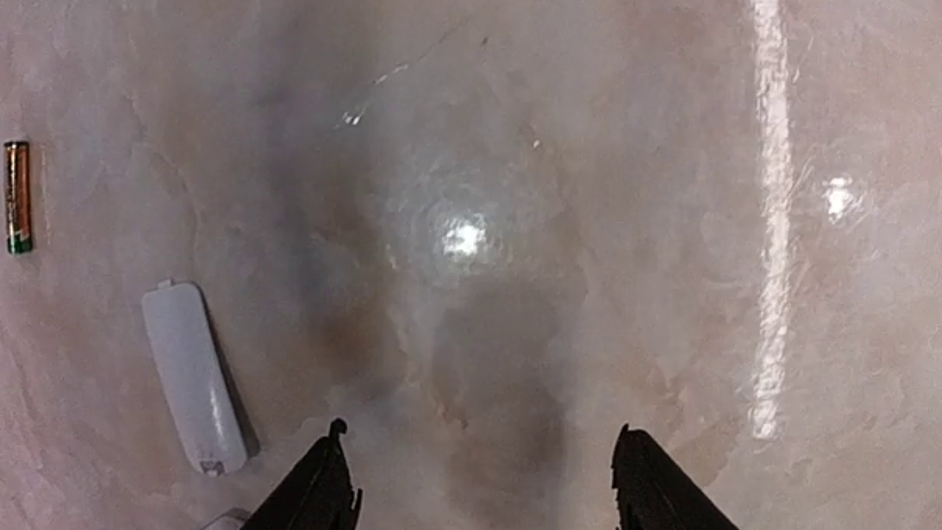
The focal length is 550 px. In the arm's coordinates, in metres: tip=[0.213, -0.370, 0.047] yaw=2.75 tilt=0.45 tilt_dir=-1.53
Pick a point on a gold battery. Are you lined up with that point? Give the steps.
Gold battery: pixel (17, 148)
Spot straight below the gripper: (512, 380)
Offset right in the image ≈ -0.183 m
Offset up in the image ≈ 0.067 m
Image right, in the arm's axes = (cos(yaw), sin(yaw)) = (cos(2.75), sin(2.75)) = (-0.924, 0.382)
Image up, in the arm's axes = (-sin(yaw), cos(yaw)) = (-0.382, -0.924)
Move = offset right × image right + offset up × image up = -0.183 × (-0.924, 0.382) + 0.067 × (-0.382, -0.924) = (0.143, -0.132) m
Goal = tip + move = (0.213, -0.370) + (0.143, -0.132) = (0.356, -0.502) m
Length of the move = √(0.143² + (-0.132)²) = 0.195 m
Lined up (within 0.02 m)? 0.195 ≥ 0.02, so no
